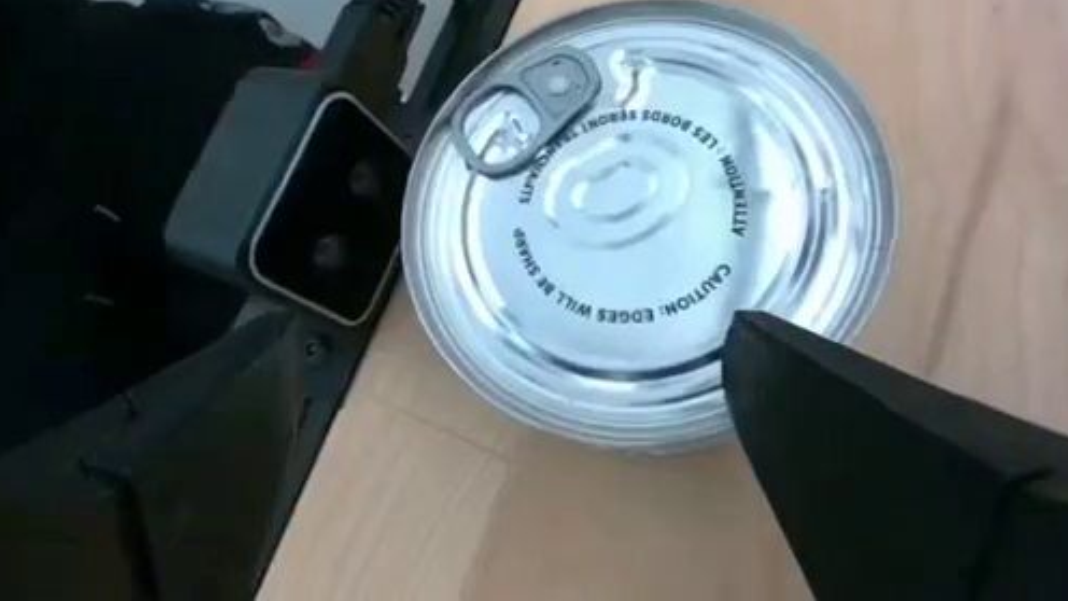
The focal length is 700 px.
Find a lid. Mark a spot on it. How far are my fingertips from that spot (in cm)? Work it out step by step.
Where the fingertips would meet: at (511, 334), depth ≈ 10.9 cm
Lid: at (657, 225), depth ≈ 11.1 cm
Forward = object depth - fingertip depth = 11.1 - 10.9 = 0.2 cm
Right of the fingertips ≈ 2.4 cm
Down from the fingertips ≈ -1.7 cm
Distance = √(forward² + right² + down²) = √(0.2² + 2.4² + (-1.7)²) = 2.9 cm
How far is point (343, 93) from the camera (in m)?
0.13
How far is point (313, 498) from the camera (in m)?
0.15
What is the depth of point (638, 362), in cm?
10.4
